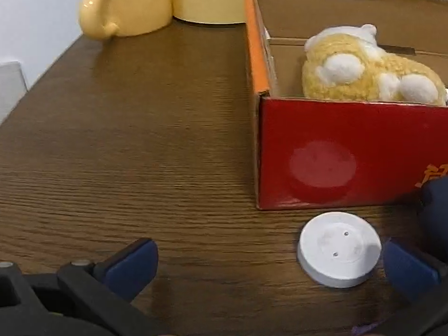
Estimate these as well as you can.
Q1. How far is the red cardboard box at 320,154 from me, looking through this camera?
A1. Approximately 16.2 cm.

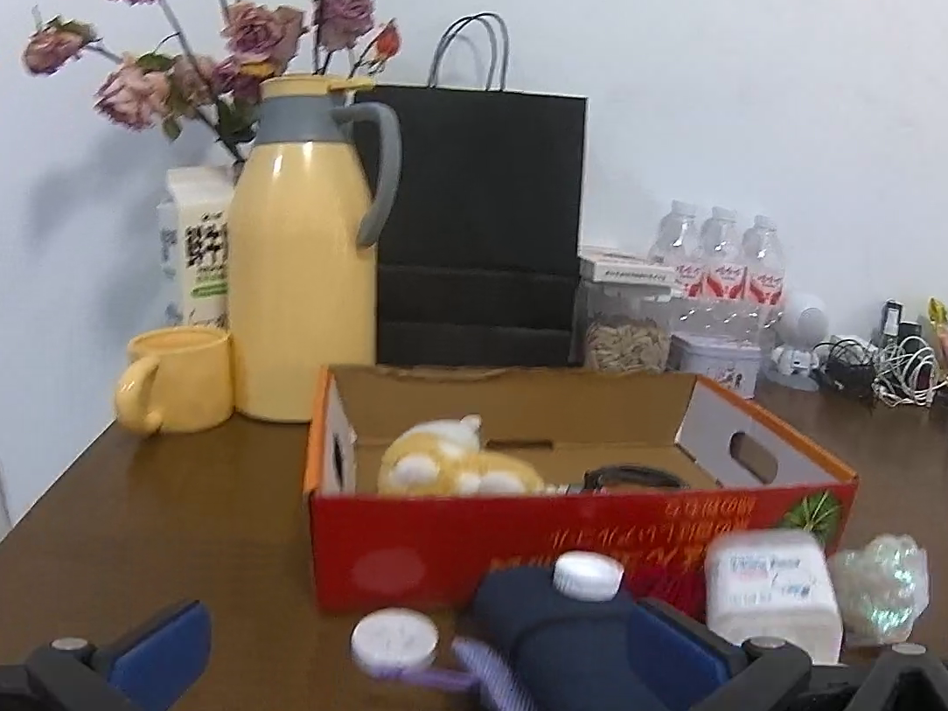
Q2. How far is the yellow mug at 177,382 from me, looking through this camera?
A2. Approximately 53.8 cm.

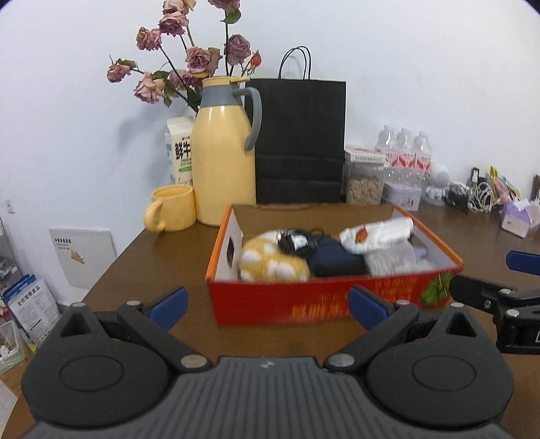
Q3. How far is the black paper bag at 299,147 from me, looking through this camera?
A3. Approximately 60.9 cm.

